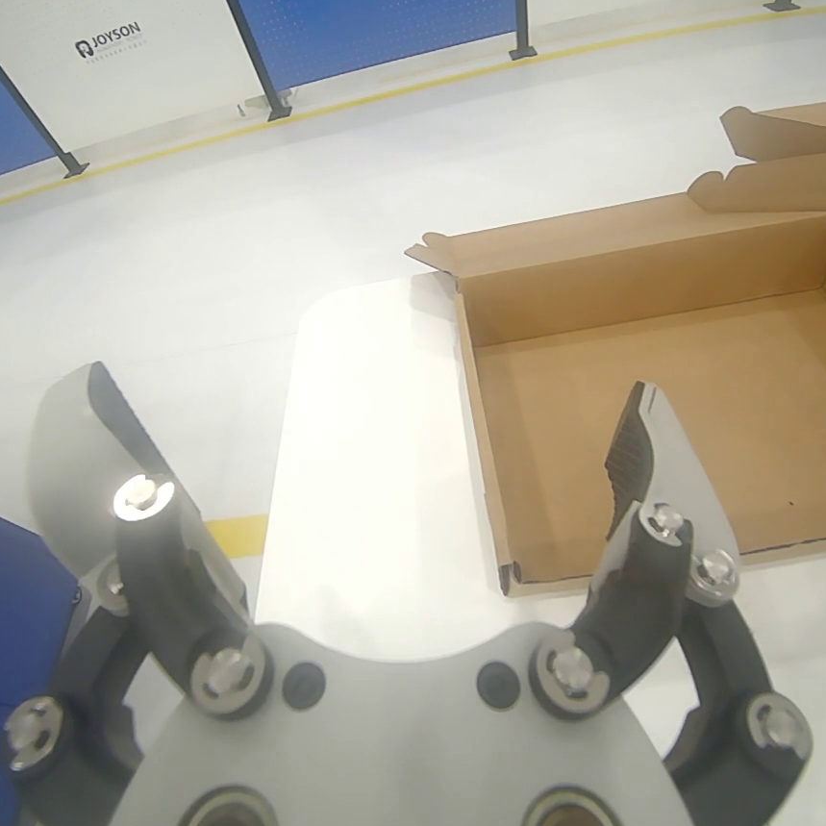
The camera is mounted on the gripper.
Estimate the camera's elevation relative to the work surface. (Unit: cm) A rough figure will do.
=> 32 cm
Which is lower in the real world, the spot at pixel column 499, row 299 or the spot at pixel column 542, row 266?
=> the spot at pixel column 499, row 299
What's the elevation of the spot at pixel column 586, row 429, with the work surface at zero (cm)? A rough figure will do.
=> 0 cm
